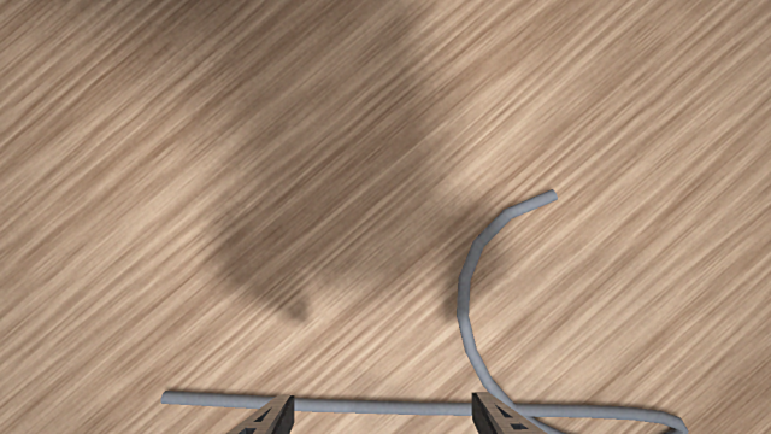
> What's the left/right, up/down, in/out move that gets the jaws onto pixel (x=770, y=28)?
right: 19.8cm / up: 16.1cm / forward: 6.5cm
> Where does pixel (x=659, y=168) sit laterally compared with the fingertips?
right: 14.1cm
> how far away is pixel (x=659, y=168) from the camera in this shot
around 20.3cm
